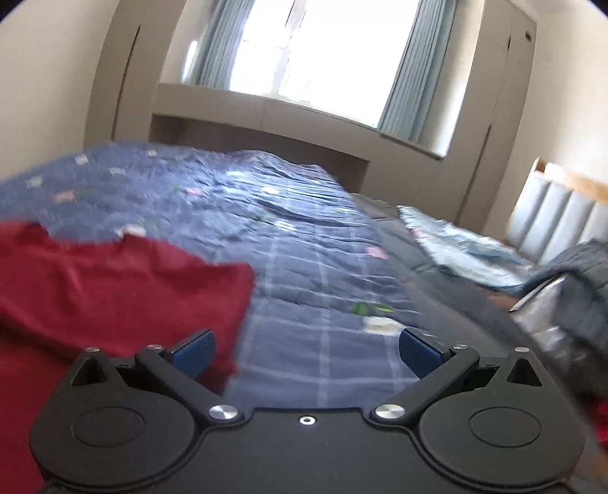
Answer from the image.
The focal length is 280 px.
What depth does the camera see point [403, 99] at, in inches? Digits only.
70.3
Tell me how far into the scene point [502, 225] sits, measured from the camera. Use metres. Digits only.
1.599
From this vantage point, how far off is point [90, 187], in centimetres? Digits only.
44.1
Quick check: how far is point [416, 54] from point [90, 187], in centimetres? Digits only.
223.1
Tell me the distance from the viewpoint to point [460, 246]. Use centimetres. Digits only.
85.3
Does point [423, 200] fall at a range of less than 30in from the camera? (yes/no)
no
